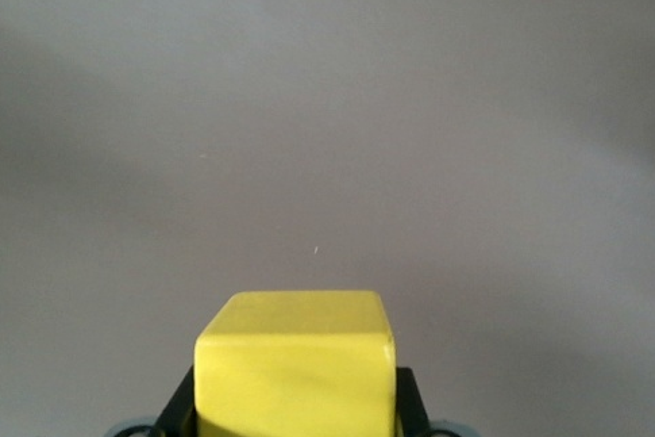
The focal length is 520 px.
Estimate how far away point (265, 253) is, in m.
0.468
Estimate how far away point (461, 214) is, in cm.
44.8
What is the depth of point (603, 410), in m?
0.463
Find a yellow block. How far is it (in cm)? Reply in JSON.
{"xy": [296, 365], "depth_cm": 12.7}
